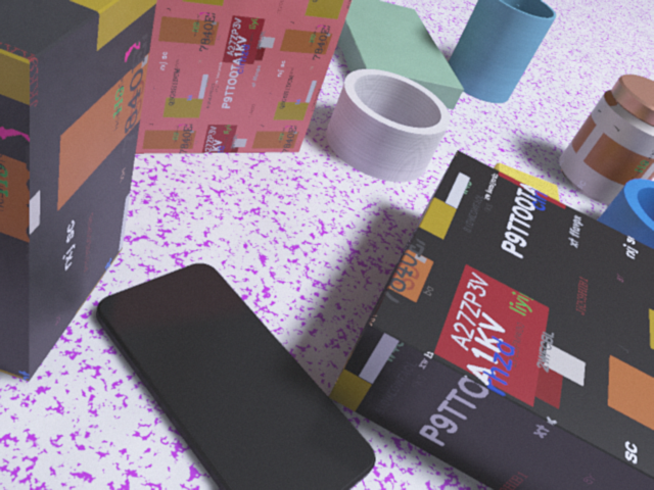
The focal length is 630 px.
measured depth of the mug at <499, 46>: 638 millimetres.
measured depth of the phone at <232, 386>: 313 millimetres.
measured depth of the spot at pixel <409, 338>: 296 millimetres.
measured depth of the box at <396, 47>: 644 millimetres.
measured depth of the spot at pixel <592, 132>: 571 millimetres.
measured depth of the spot at pixel <403, 148>: 485 millimetres.
closer one (the spot at pixel <261, 391>, the spot at pixel <575, 258>): The spot at pixel <261, 391>.
